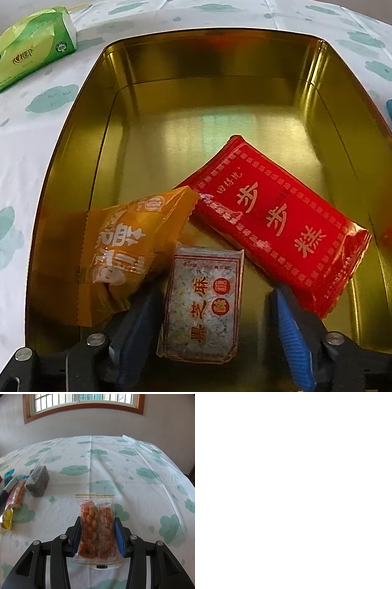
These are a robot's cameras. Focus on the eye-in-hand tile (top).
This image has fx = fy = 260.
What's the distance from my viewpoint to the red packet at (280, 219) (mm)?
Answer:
129
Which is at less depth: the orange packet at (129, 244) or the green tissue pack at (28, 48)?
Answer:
orange packet
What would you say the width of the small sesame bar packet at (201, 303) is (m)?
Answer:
0.031
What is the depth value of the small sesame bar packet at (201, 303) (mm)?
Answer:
102
